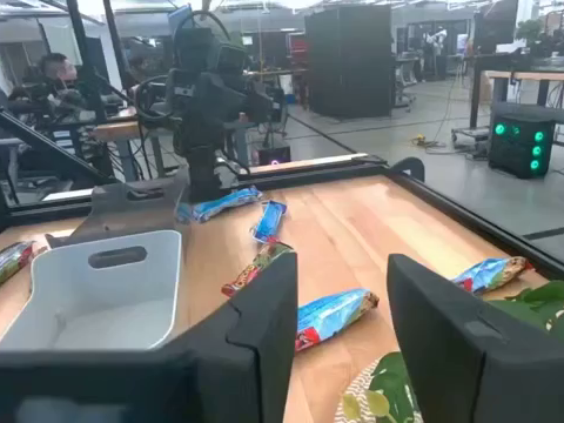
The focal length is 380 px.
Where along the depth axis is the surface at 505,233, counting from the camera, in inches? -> It's roughly 18.4in from the lens.
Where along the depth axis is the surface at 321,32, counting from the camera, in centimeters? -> It's about 499.3cm away.
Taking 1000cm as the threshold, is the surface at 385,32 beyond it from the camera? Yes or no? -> no
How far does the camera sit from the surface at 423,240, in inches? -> 20.0in from the camera.
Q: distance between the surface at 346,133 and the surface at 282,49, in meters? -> Just about 1.422m.
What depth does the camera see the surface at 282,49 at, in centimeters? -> I'd estimate 507.0cm.
